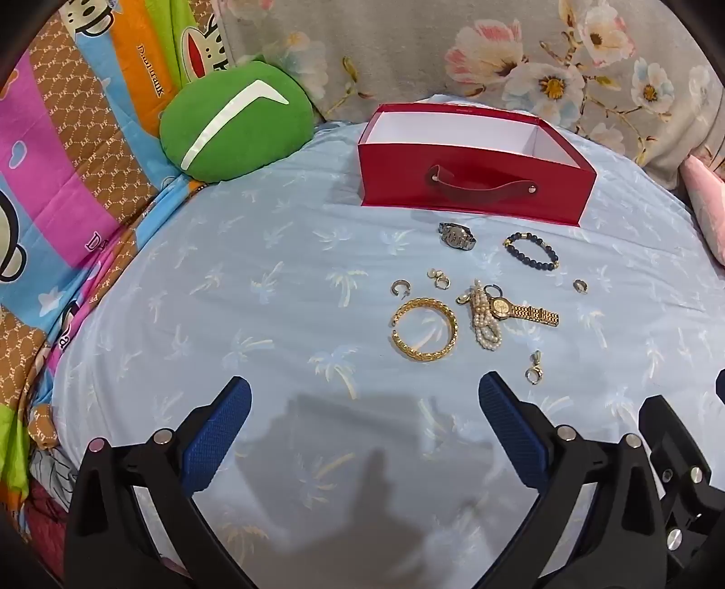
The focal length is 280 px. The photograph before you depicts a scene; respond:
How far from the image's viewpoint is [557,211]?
1.007 ft

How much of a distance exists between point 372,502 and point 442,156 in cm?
34.9

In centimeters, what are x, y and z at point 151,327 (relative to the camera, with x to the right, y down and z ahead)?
(-26.0, 4.1, 27.0)

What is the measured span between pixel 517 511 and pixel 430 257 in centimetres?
25.6

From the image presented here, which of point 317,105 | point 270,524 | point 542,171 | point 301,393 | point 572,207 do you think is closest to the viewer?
point 270,524

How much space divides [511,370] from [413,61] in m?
0.63

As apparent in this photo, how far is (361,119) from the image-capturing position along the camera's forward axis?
0.61 metres

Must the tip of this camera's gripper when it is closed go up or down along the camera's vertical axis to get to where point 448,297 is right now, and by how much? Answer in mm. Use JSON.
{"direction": "up", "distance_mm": 32}

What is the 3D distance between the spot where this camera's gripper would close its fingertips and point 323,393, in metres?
0.09

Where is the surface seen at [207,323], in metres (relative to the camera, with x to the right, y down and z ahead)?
(-0.166, 0.032, 0.266)

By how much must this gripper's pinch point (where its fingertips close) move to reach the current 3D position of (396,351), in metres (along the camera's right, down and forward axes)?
(0.029, 0.012, 0.096)

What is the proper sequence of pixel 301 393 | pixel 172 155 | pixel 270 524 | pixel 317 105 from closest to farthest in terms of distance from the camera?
pixel 270 524, pixel 301 393, pixel 172 155, pixel 317 105

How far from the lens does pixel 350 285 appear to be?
0.28 meters

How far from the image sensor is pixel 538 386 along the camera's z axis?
18.7 cm

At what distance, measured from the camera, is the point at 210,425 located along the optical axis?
7.4 cm

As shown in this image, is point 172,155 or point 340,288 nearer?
point 340,288

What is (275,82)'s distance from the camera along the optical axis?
1.599 ft

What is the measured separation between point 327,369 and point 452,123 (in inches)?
19.80

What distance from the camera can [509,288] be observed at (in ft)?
0.84

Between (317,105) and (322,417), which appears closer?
(322,417)

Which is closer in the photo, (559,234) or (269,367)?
(269,367)

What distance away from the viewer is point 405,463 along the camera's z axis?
0.545 feet

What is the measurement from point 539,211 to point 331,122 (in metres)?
0.55

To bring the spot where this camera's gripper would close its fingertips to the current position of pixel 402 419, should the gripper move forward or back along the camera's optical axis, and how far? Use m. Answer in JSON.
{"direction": "forward", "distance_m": 0.058}

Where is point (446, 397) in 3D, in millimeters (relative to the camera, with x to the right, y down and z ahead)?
(64, 78, 195)

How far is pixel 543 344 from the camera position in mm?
210

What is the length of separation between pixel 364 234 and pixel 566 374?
26.7cm
